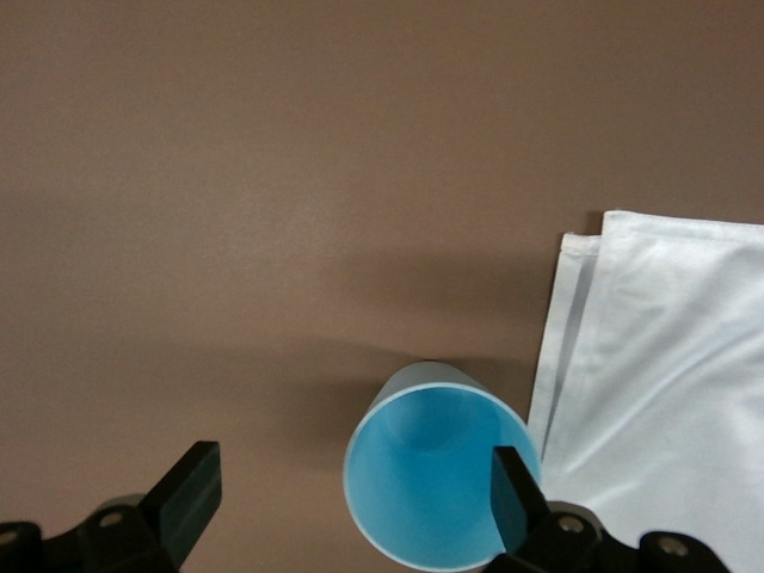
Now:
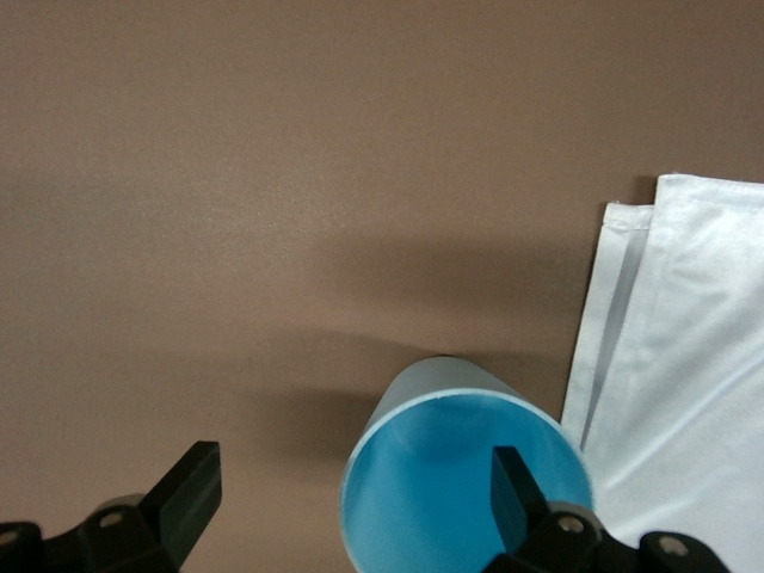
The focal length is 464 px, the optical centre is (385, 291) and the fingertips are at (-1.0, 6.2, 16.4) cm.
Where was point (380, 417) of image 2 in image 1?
[373, 406]
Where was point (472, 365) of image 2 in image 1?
[454, 369]
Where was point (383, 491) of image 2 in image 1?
[379, 472]
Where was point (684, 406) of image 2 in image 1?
[630, 402]
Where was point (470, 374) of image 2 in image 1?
[453, 375]
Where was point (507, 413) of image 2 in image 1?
[484, 406]
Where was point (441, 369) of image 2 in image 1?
[427, 371]
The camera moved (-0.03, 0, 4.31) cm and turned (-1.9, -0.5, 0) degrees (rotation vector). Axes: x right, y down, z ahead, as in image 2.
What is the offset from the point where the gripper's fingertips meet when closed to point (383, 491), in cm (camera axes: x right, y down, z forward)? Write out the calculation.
Match in image 1: (379, 472)
Lens distortion: small
With the camera's turn undone = (379, 472) rotated by (1.9, 0.5, 0) degrees = (383, 454)
Parallax in y = 454 - 491 = -37 px
Pixels from centre = 454 - 291 = 163 px
Depth = (focal length · move down - pixels from centre · move ahead) / parallax = (464 · 0 - 163 · 4.31) / (-37) = (0 - 702.53) / (-37) = -702.53 / (-37) = 19.0 cm
Right of the camera = (x - centre x) · depth / focal length = (383 - 385) · 19.0 / 464 = -0.1 cm
Down from the camera = (y - centre y) · depth / focal length = (491 - 291) · 19.0 / 464 = 8.2 cm
Offset = (right, down, depth) - fingertips = (-0.1, 8.2, 19.0) - (-1.0, 6.2, 16.4) = (0.9, 2.0, 2.6) cm
If I closed now, would that point be between the fingertips? no
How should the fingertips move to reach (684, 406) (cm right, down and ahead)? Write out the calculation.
Match in image 1: (630, 402)
Lens distortion: small
With the camera's turn undone = (630, 402) rotated by (1.9, 0.5, 0) degrees = (633, 386)
Parallax in x = 633 - 684 = -51 px
Pixels from centre = 633 - 385 = 248 px
Depth = (focal length · move right - pixels from centre · move ahead) / parallax = (464 · (-0.03) - 248 · 4.31) / (-51) = (-13.92 - 1068.88) / (-51) = -1082.8 / (-51) = 21.2 cm
Right of the camera = (x - centre x) · depth / focal length = (684 - 385) · 21.2 / 464 = 13.7 cm
Down from the camera = (y - centre y) · depth / focal length = (406 - 291) · 21.2 / 464 = 5.3 cm
Offset = (right, down, depth) - fingertips = (13.7, 5.3, 21.2) - (-1.0, 6.2, 16.4) = (14.7, -0.9, 4.8) cm
If I closed now, would that point be between the fingertips? no
